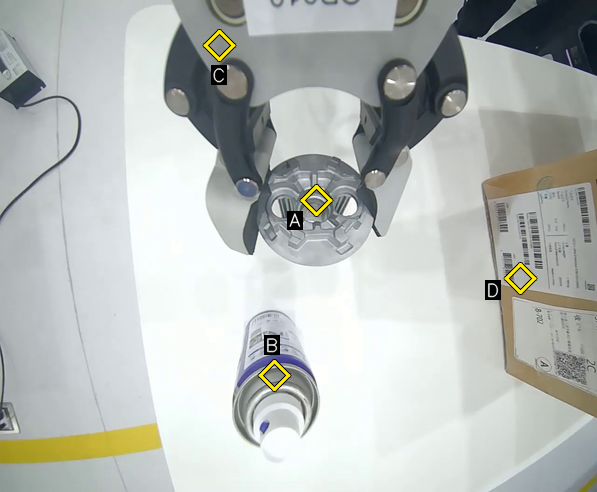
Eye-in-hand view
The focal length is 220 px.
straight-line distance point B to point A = 0.09 meters
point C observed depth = 0.05 meters
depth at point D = 0.24 meters
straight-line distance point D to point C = 0.33 meters
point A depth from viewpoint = 0.11 meters
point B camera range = 0.11 meters
